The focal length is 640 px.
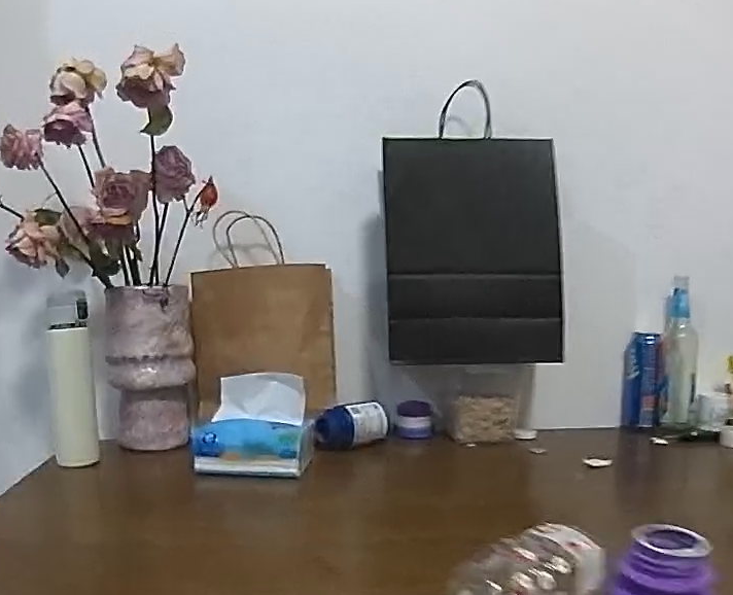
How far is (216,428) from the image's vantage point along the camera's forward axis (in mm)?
759

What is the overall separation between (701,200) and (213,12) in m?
0.920

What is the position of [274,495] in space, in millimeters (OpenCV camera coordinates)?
(-101, 218, 671)

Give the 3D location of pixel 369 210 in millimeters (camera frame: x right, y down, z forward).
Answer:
(6, -140, 1010)

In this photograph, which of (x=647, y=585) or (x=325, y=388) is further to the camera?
(x=325, y=388)

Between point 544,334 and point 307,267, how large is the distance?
362 mm

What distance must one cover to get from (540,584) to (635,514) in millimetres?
315

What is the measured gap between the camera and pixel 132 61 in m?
0.668

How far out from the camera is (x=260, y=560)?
0.498 meters

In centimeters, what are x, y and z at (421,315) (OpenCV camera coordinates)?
(7.8, 2.4, 89.6)

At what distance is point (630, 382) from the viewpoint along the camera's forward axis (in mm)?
1040

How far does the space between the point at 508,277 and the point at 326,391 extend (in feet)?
1.034

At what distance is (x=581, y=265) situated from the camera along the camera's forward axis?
1049mm

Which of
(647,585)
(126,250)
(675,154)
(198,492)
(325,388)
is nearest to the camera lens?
(647,585)

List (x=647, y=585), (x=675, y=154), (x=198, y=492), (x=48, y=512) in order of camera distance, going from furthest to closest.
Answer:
1. (x=675, y=154)
2. (x=198, y=492)
3. (x=48, y=512)
4. (x=647, y=585)

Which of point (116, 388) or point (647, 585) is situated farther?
point (116, 388)

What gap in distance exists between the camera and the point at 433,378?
1.025 metres

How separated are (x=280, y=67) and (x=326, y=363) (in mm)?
491

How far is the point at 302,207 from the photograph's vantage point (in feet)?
3.279

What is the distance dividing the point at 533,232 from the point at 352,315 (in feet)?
1.030

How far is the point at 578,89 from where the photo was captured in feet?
3.434

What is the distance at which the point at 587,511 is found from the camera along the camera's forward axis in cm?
62.4
